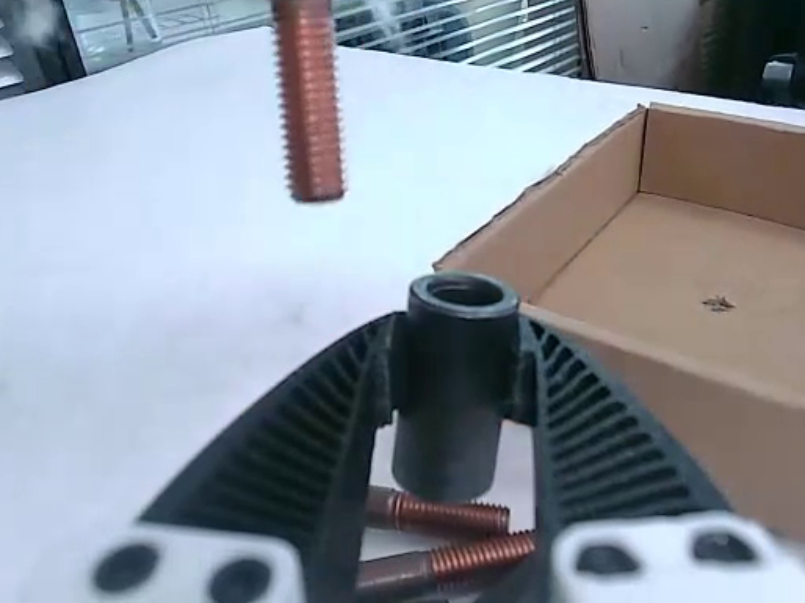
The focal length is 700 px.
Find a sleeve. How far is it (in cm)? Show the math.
Position in the image: (462, 386)
Opposite edges: (456, 273), (456, 501)
Apparent size = 501 - 273 = 228 px
Physical size ≈ 4.1 cm
Distance from the camera = focal length × physical size / apparent size = 700 × 4.1 / 228 = 12.6 cm
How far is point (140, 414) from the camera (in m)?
0.234
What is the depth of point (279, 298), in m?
0.291
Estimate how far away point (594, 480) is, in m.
0.089
